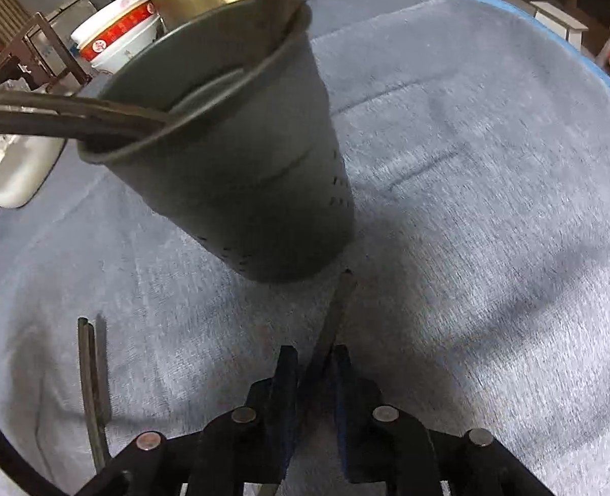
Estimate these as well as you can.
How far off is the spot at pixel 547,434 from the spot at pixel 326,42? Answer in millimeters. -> 310 mm.
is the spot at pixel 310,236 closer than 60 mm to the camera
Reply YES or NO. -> NO.
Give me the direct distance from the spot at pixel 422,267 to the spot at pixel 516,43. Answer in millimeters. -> 227 mm.
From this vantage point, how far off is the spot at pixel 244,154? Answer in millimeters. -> 71 mm.
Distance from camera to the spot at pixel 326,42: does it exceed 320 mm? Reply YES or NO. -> NO.
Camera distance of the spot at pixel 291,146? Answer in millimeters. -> 79 mm.
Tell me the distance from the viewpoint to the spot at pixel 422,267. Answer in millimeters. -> 130 mm.
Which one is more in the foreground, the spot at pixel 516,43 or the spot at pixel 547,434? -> The spot at pixel 547,434.
